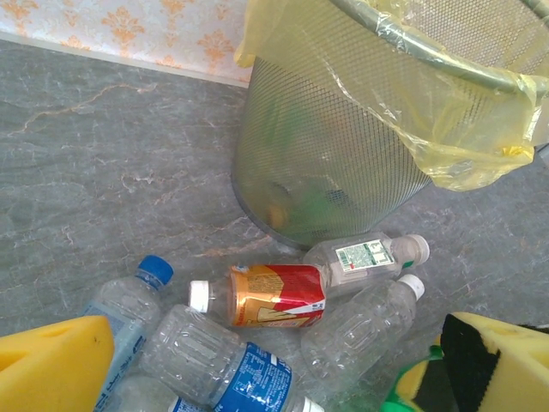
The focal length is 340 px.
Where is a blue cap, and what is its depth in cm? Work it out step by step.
Location: (153, 265)
Opposite edges: (143, 258), (171, 277)
Size in pixels = √((171 − 143)² + (277 − 258)²) = 34 px
Actual size ≈ 3.2 cm
Distance from the camera = focal length × actual size / size in pixels = 340 × 3.2 / 34 = 32.0 cm
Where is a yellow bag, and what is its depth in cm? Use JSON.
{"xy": [452, 73], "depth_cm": 18.8}
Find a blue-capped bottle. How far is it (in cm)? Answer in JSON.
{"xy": [129, 300], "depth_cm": 28.2}
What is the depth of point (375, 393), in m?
0.355
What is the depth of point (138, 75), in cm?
51.2
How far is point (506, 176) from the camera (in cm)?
66.1
